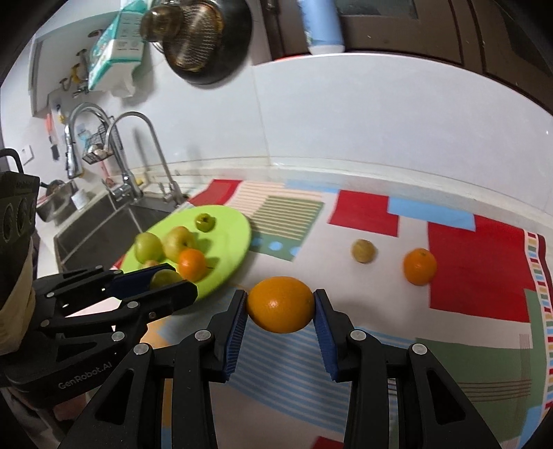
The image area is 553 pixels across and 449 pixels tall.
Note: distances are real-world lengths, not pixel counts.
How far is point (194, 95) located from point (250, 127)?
0.166 metres

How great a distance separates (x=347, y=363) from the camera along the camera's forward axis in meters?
0.065

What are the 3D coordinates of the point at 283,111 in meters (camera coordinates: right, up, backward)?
(0.007, 0.221, -0.326)

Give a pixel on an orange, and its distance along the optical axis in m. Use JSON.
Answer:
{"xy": [281, 305], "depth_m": 0.101}

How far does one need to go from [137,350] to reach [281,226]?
0.900ft

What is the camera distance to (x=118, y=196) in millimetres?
533

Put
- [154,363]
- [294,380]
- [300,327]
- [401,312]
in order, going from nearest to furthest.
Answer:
1. [154,363]
2. [300,327]
3. [294,380]
4. [401,312]

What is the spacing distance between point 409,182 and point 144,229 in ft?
1.847

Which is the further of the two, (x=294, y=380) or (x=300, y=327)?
(x=294, y=380)

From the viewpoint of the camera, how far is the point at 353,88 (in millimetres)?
250

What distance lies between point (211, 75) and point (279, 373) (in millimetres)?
469

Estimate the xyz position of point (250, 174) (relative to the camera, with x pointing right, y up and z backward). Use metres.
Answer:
(-0.061, 0.133, -0.436)

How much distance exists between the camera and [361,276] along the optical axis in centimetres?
22.8

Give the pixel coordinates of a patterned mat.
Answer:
(477, 263)

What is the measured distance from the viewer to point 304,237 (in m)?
0.295

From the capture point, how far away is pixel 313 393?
0.461ft

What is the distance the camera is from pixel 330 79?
0.256m

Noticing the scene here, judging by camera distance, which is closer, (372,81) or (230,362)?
(230,362)

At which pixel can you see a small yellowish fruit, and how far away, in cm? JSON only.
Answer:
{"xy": [363, 251], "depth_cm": 23.2}

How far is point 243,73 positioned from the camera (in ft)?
0.987
